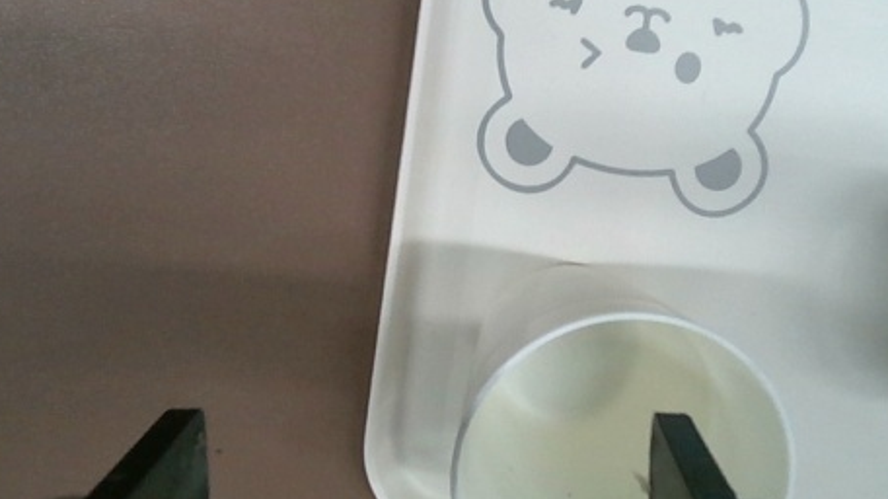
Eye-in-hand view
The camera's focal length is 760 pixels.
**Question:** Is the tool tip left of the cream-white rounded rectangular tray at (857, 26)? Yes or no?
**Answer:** Yes.

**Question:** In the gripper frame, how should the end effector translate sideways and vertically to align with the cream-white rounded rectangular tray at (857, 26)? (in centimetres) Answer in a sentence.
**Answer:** The in-plane displacement from the gripper axis to the cream-white rounded rectangular tray at (857, 26) amounts to 13.2 centimetres right and 10.0 centimetres up.

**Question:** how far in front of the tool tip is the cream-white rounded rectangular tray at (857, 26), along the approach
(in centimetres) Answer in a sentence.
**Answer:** Along the tool axis, the cream-white rounded rectangular tray at (857, 26) sits beyond the tool tip by 8.4 centimetres.

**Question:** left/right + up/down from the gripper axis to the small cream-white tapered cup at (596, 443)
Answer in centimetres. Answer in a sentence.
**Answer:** In the tool frame, pointing the fingers straight at the small cream-white tapered cup at (596, 443) calls for a shift of 5.0 centimetres right and 3.4 centimetres down.

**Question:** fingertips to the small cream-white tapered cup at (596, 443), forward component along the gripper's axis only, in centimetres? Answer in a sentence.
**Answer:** Moving straight along its axis, the tool tip reaches the level of the small cream-white tapered cup at (596, 443) after 7.7 centimetres.

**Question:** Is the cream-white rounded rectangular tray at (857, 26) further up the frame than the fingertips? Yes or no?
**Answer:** Yes.

